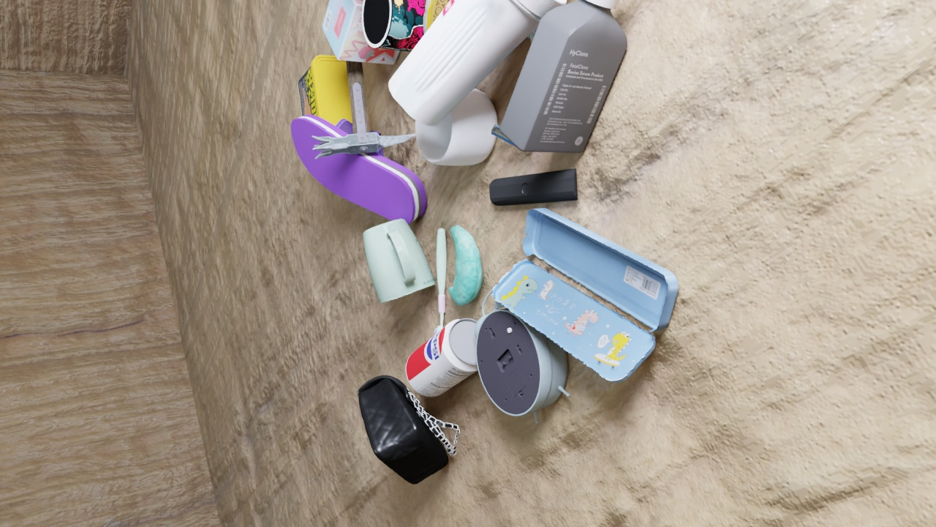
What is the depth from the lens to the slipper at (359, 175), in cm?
102.7
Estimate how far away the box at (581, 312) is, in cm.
68.9
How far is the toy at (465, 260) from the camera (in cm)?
87.1
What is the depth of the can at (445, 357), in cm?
88.7
